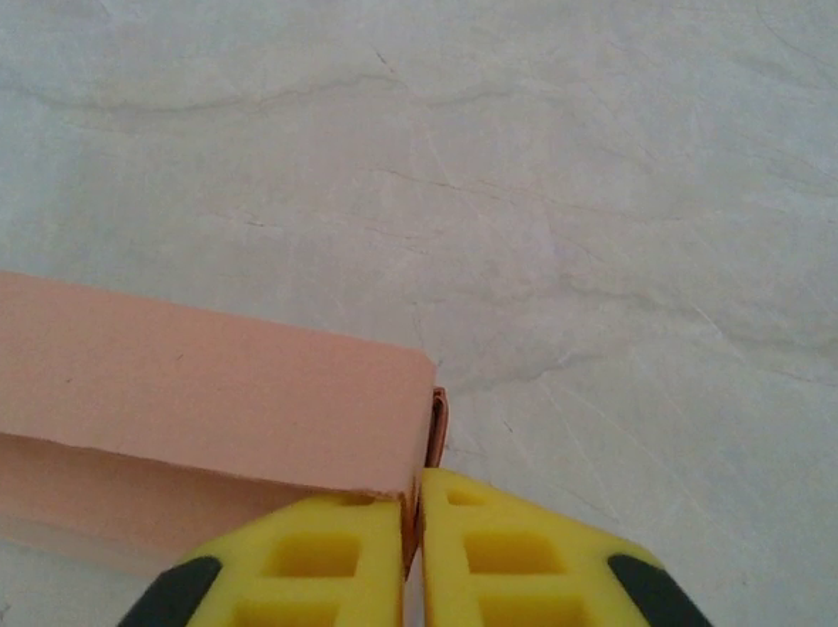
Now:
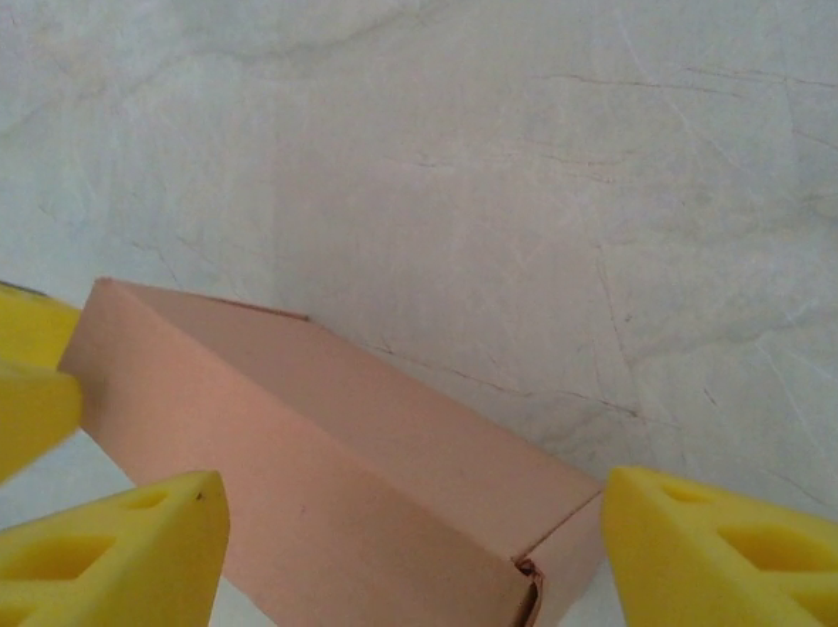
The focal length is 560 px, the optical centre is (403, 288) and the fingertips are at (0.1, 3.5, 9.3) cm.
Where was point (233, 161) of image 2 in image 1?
[17, 195]
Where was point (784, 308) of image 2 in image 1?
[556, 354]
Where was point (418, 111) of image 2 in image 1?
[250, 179]
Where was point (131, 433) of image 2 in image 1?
out of view
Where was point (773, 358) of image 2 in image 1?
[551, 392]
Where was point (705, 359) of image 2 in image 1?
[502, 395]
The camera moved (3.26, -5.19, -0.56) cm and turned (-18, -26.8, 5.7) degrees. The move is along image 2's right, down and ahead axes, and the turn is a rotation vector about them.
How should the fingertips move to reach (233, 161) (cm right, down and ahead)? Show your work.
Same point in image 1: (17, 195)
Lens distortion: small
Corrected for the turn = (17, 195) rotated by (18, 26.8, -5.7) degrees = (296, 56)
Disparity in y = 56 - 161 = -105 px
Pixels from centre = 56 - 288 = -232 px
Depth = (focal length × move down - pixels from centre × move ahead) / disparity = (560 × (-5.19) - (-232) × (-0.56)) / (-105) = (-2906.4 - 129.92) / (-105) = -3036.32 / (-105) = 28.9 cm
Right of the camera = (x - centre x) × depth / focal length = (233 - 403) × 28.9 / 560 = -8.8 cm
Down from the camera = (y - centre y) × depth / focal length = (161 - 288) × 28.9 / 560 = -6.6 cm
Offset = (right, down, depth) - fingertips = (-8.8, -6.6, 28.9) - (0.1, 3.5, 9.3) = (-8.9, -10.1, 19.6) cm
Between the fingers? no
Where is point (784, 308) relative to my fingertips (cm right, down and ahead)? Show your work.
Same point in image 1: (556, 354)
Lens distortion: small
Corrected for the turn = (556, 354) rotated by (18, 26.8, -5.7) degrees = (916, 128)
Disparity in y = 128 - 308 = -180 px
Pixels from centre = 128 - 288 = -160 px
Depth = (focal length × move down - pixels from centre × move ahead) / disparity = (560 × (-5.19) - (-160) × (-0.56)) / (-180) = (-2906.4 - 89.6) / (-180) = -2996 / (-180) = 16.6 cm
Right of the camera = (x - centre x) × depth / focal length = (784 - 403) × 16.6 / 560 = 11.3 cm
Down from the camera = (y - centre y) × depth / focal length = (308 - 288) × 16.6 / 560 = 0.6 cm
Offset = (right, down, depth) - fingertips = (11.3, 0.6, 16.6) - (0.1, 3.5, 9.3) = (11.2, -2.9, 7.3) cm
Between the fingers? no
